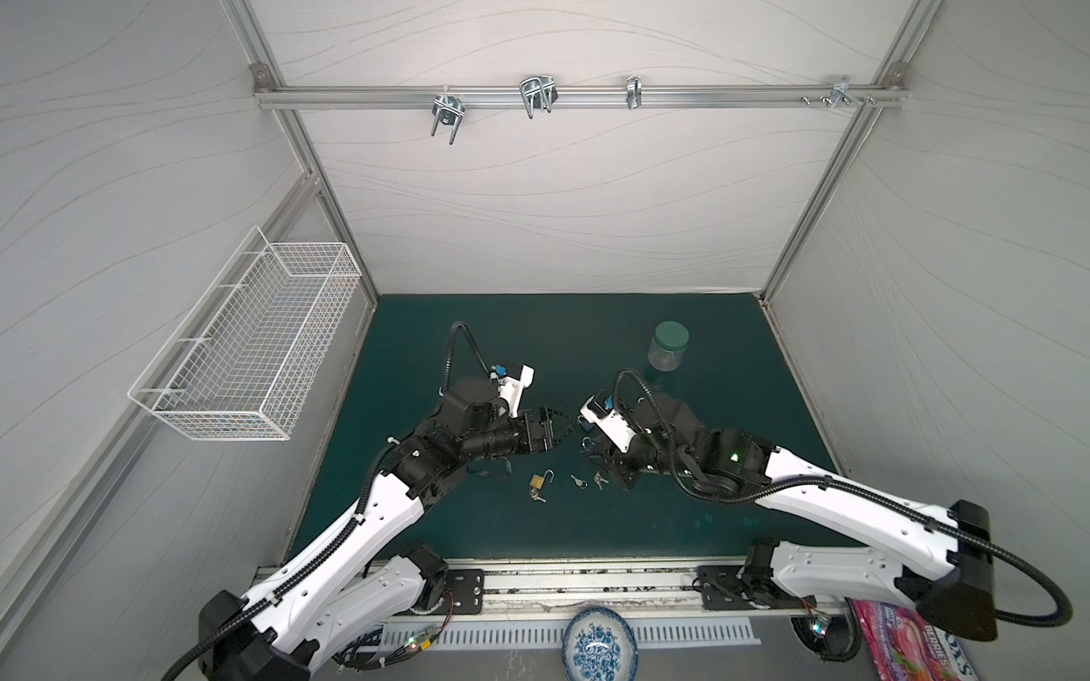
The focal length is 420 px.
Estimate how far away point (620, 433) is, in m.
0.628
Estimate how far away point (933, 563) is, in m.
0.416
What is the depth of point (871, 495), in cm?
46.0
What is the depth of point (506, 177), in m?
0.974
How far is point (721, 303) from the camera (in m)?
1.246
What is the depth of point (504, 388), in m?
0.666
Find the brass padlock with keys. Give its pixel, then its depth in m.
(536, 482), 0.875 m
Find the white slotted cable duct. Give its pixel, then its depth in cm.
(506, 633), 71.4 cm
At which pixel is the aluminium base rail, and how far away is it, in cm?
(531, 587), 76.7 cm
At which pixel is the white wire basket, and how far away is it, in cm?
(246, 359), 69.8 cm
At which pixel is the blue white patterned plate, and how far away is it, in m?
(598, 644), 0.696 m
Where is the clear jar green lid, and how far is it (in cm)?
(665, 352), 102.7 cm
